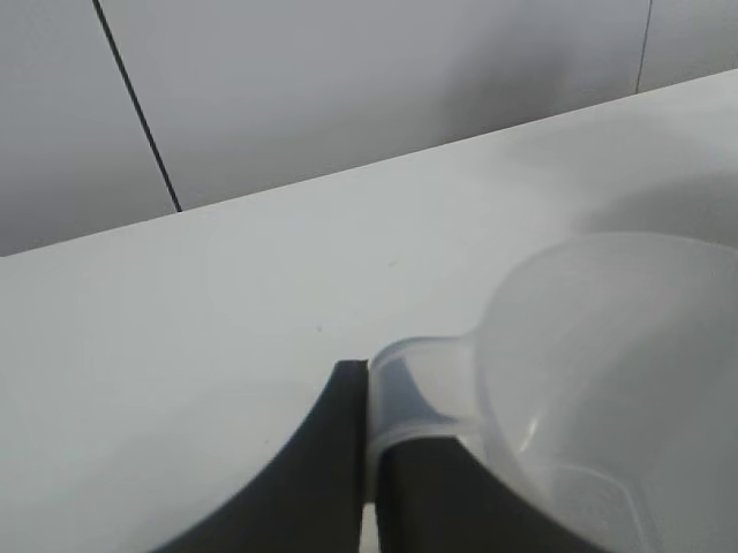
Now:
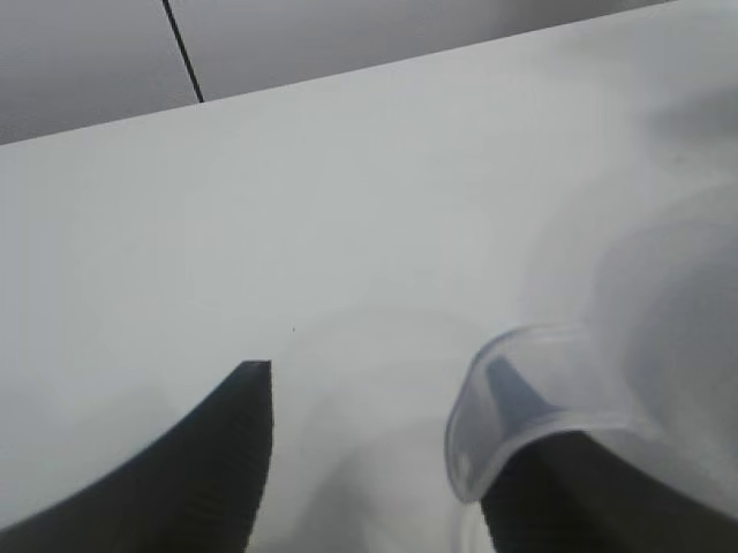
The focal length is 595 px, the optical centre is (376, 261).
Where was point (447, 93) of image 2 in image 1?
[406, 204]
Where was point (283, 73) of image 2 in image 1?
[255, 182]
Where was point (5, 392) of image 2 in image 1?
out of view
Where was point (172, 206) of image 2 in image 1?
[154, 324]
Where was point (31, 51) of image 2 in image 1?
[19, 175]
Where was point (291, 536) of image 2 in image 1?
out of view
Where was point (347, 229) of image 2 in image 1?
[318, 341]
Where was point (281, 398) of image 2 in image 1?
hidden
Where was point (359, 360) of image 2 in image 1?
hidden
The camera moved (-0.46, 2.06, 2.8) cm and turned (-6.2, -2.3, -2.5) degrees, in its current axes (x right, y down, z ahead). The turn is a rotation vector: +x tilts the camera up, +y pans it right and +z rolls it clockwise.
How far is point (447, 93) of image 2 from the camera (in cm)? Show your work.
In image 1: (406, 204)
Lens distortion: small
Without the rotation = (406, 204) rotated by (6.2, 2.3, 2.5) degrees = (435, 140)
Parallax in y = 140 - 93 = 47 px
Pixels from centre = 140 - 261 = -121 px
Depth = (focal length × move down - pixels from centre × move ahead) / parallax = (595 × 2.06 - (-121) × 2.8) / 47 = (1225.7 - (-338.8)) / 47 = 1564.5 / 47 = 33.3 cm
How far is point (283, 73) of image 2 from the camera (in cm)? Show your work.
In image 1: (255, 182)
Lens distortion: small
Without the rotation = (255, 182) rotated by (6.2, 2.3, 2.5) degrees = (282, 111)
Parallax in y = 111 - 73 = 38 px
Pixels from centre = 111 - 261 = -150 px
Depth = (focal length × move down - pixels from centre × move ahead) / parallax = (595 × 2.06 - (-150) × 2.8) / 38 = (1225.7 - (-420)) / 38 = 1645.7 / 38 = 43.3 cm
